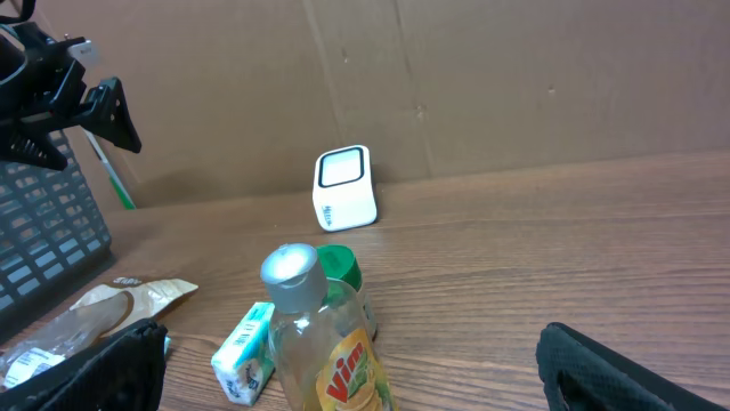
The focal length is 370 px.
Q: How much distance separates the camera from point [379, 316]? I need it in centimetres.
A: About 36.8cm.
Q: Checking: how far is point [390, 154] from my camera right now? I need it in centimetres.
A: Close to 64.5cm.
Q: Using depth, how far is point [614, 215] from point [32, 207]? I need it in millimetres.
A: It comes to 777mm.
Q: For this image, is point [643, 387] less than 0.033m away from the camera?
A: Nope
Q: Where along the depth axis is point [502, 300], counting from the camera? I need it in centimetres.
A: 34.4cm from the camera.
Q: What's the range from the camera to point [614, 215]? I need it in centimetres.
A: Around 41.4cm.
